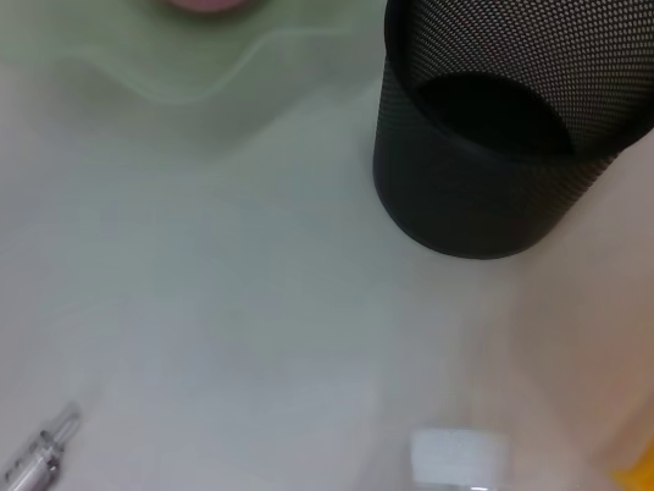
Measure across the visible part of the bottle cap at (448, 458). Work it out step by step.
Actual size ≈ 3.4 cm
Endpoints: (410, 456), (508, 462)
Size in the image = √((508 - 410)² + (462 - 456)²) = 98 px
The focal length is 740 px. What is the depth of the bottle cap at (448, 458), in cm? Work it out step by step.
Distance from the camera = focal length · actual size / size in the image = 740 · 3.4 / 98 = 25.7 cm
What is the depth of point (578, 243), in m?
0.29
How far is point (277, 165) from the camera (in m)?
0.31
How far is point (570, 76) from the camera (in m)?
0.27
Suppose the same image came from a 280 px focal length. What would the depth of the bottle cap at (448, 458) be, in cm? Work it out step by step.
Distance from the camera = focal length · actual size / size in the image = 280 · 3.4 / 98 = 9.7 cm
